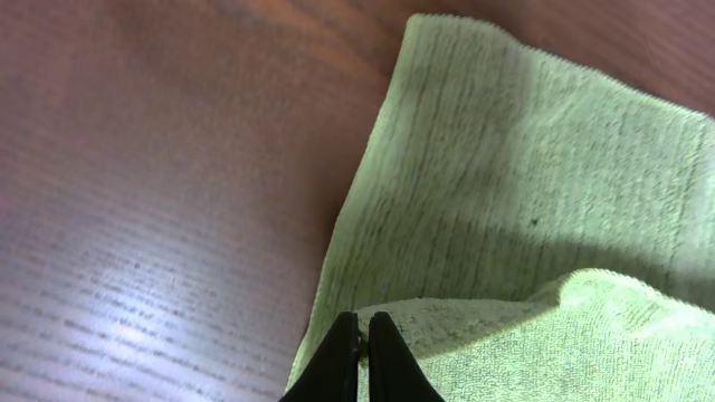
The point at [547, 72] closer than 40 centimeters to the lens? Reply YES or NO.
YES
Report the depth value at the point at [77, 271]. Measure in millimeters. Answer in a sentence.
The point at [77, 271] is at a depth of 138 millimeters.
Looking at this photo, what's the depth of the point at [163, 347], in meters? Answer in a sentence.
The estimated depth of the point at [163, 347] from the camera is 0.144 meters.
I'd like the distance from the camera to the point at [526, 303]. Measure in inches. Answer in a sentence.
Along the camera's viewing axis, the point at [526, 303] is 6.7 inches out.
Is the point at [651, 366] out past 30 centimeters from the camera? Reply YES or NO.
NO
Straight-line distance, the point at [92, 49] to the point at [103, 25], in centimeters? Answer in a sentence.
The distance of the point at [92, 49] from the point at [103, 25] is about 1.1 centimeters.
